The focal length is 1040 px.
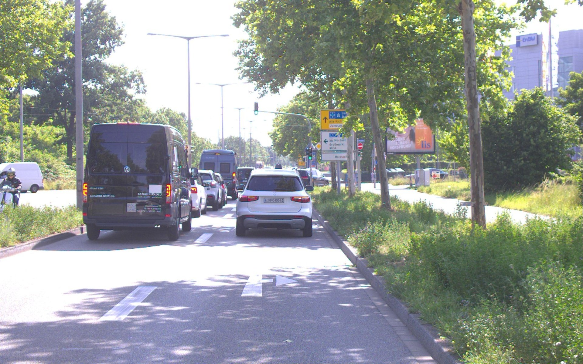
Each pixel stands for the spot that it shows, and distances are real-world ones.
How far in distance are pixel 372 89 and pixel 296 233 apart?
11.3 m

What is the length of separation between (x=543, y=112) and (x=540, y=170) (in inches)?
110

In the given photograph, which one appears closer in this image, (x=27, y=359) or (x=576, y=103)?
(x=27, y=359)

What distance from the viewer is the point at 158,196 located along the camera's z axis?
21615mm

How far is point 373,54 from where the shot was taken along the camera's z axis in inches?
1197

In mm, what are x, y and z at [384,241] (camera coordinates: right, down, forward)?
(1603, 1061, 17635)

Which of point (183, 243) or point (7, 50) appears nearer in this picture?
point (183, 243)

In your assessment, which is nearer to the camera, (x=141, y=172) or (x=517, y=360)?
(x=517, y=360)

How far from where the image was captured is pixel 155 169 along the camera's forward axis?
21.8 m

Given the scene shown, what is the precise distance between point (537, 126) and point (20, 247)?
3388cm

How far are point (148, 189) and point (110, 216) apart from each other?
38.8 inches

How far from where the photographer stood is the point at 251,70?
60649 millimetres

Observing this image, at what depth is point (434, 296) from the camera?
11.1 meters

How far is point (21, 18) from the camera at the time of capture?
48301 millimetres

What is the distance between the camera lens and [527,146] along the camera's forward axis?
4843 cm

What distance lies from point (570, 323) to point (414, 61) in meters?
24.8

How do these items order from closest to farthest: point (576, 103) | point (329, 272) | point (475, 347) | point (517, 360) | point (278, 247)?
point (517, 360) < point (475, 347) < point (329, 272) < point (278, 247) < point (576, 103)

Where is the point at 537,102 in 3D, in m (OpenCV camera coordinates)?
(11.49, -3.47, 48.16)

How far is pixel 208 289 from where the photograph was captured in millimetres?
13559

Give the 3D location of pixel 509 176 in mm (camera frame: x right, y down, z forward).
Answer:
(10435, -73, 49351)

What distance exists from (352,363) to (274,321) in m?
2.29

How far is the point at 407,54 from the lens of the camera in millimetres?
29618

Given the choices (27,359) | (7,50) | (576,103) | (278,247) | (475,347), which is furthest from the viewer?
(576,103)
